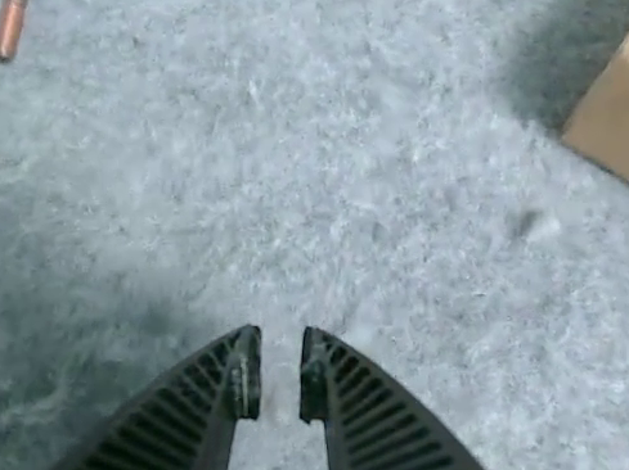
Please give distance of the point at (x=501, y=162) from the point at (x=391, y=50). Give it in inches.
2.8 inches
Length of the straight line joining the point at (x=32, y=166) and the point at (x=562, y=234) (inches)?
8.2 inches
Camera distance of the point at (x=562, y=234) (inches)?
8.4 inches
Compute the depth of the point at (x=32, y=166) in camera coordinates. Give it in inches.
9.2 inches
What depth would a depth sensor at the camera report for the point at (x=161, y=209) (inches)?
8.8 inches
